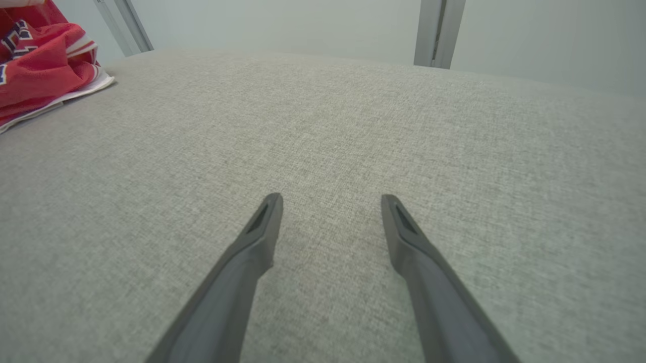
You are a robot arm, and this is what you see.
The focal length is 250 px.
Looking through the camera, the spot at pixel [98, 98] is about 264 millimetres away.
Of the spot at pixel [96, 182] and the spot at pixel [87, 246], the camera is closer to the spot at pixel [87, 246].
With the spot at pixel [243, 265] set to zero depth, the spot at pixel [202, 212] sits at 54 millimetres.
